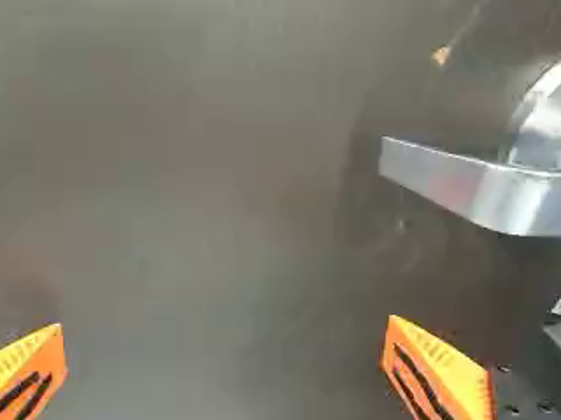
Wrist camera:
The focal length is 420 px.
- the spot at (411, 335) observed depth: 16.6cm
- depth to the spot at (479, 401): 13.1cm
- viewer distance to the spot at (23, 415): 13.9cm
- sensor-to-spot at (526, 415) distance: 12.3cm
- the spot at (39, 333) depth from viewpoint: 15.5cm
